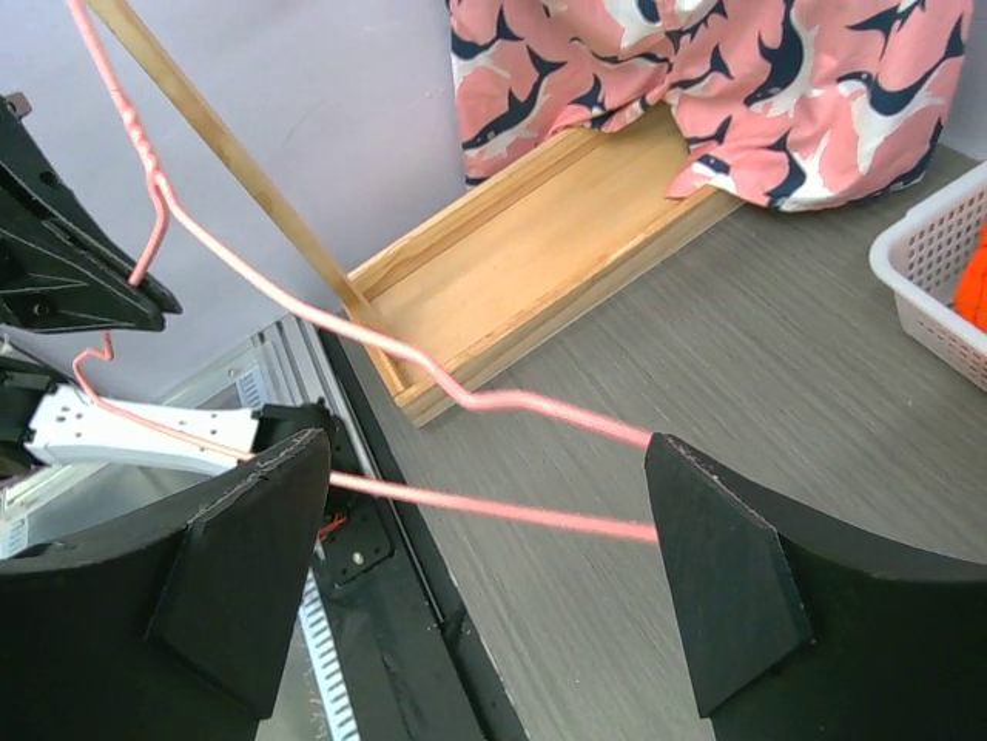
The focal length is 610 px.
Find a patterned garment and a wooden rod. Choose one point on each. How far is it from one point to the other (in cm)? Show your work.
Patterned garment: at (810, 104), depth ~ 59.7 cm
Wooden rod: at (330, 270), depth ~ 62.2 cm
Offset in the image plane ~ 51.1 cm
Depth offset = 62.2 - 59.7 = 2.5 cm
Straight-line distance = sqrt(offset in the image plane**2 + depth offset**2) = sqrt(51.1**2 + 2.5**2) = 51.2 cm
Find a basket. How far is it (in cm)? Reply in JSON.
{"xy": [919, 258], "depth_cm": 53.0}
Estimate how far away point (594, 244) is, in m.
0.740
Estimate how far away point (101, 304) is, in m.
0.285
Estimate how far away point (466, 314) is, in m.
0.750
